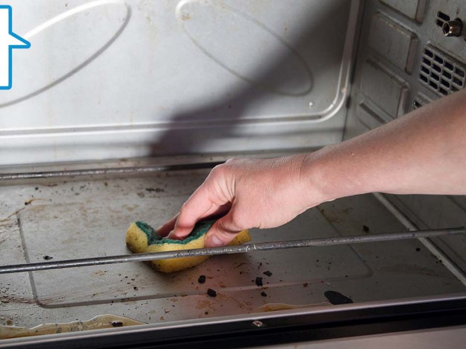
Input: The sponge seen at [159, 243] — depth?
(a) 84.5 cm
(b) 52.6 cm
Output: a
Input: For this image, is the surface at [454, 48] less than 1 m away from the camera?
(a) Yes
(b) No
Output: a
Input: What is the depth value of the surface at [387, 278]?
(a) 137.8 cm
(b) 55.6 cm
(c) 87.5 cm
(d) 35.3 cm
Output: c
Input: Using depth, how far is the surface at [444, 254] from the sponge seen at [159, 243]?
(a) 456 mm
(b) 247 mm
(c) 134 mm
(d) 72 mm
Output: b
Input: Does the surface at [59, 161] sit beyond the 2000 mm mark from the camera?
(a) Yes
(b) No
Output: b
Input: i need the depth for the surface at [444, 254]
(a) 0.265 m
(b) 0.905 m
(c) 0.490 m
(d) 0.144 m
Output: b
